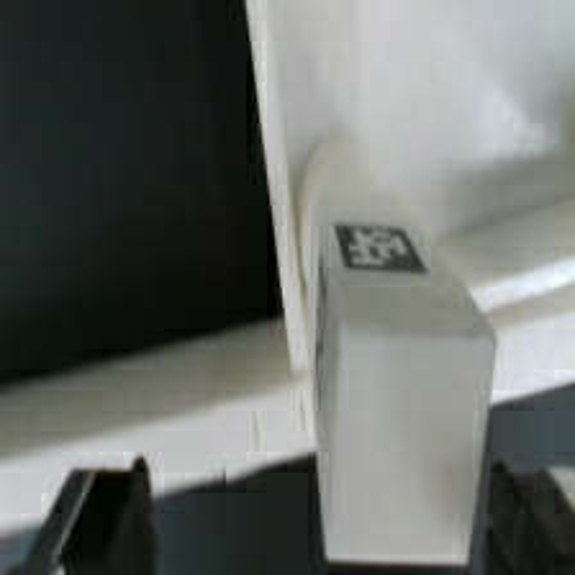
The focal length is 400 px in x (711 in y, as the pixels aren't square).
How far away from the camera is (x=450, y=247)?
17.5 cm

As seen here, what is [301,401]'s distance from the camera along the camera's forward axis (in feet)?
0.552

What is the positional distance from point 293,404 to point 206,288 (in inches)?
1.97

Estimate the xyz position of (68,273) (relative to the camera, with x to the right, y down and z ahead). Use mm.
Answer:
(-98, -2, 178)

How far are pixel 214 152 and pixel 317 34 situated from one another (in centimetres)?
4.9

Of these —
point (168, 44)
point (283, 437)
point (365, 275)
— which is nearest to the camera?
point (365, 275)

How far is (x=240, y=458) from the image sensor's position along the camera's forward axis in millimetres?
174

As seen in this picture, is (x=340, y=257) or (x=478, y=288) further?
(x=478, y=288)

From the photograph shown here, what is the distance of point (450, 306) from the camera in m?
0.087

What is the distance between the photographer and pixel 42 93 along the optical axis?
156 mm

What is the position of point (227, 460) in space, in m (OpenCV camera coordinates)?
(-0.028, 0.043, 0.173)

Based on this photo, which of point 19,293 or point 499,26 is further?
point 19,293

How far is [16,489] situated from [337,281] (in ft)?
0.524

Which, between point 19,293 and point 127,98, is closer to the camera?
point 127,98

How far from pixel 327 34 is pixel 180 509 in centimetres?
15.9

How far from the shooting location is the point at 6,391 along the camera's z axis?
191mm

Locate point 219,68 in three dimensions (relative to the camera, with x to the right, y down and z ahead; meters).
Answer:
(-0.028, -0.046, 0.155)

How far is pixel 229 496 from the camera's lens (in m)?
0.221

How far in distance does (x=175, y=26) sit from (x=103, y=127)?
38mm

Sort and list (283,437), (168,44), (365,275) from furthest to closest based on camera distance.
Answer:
1. (283,437)
2. (168,44)
3. (365,275)

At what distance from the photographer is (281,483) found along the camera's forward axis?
22.0 centimetres

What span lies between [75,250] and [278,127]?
99 mm

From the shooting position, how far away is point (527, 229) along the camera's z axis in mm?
171
